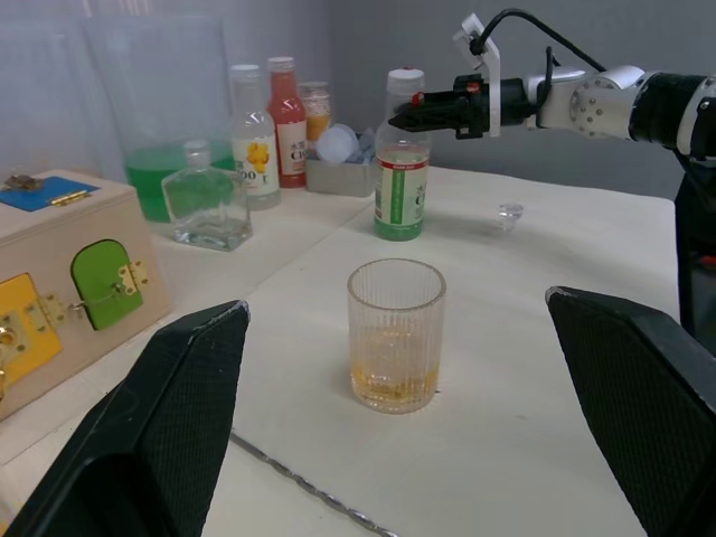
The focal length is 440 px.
<question>Is the pink-red bottle located at (286, 111) found to the left or right of the juice bottle located at (401, 151) in this wrist-cam image?</question>
<answer>Left.</answer>
<question>Seen in the photo, is the pink-red bottle located at (286, 111) positioned left or right of the liquid?</question>
<answer>Left.</answer>
<question>Fingers open to 2 inches. Is the liquid too wide for them?</question>
<answer>Yes.</answer>
<question>Relative to the photo, should the pink-red bottle located at (286, 111) be pushed down or up so it arrives at the liquid?</question>
<answer>Down.</answer>
<question>i need to know: does the juice bottle located at (401, 151) go farther from the camera or closer to the camera when it's moved to the liquid?</question>
<answer>Closer.</answer>
<question>In the image, to move the liquid to the juice bottle located at (401, 151), is the direction down or up?</question>
<answer>Up.</answer>
<question>Is the pink-red bottle located at (286, 111) positioned nearer to the camera than the liquid, or farther away from it? Answer with closer or farther.</question>
<answer>Farther.</answer>
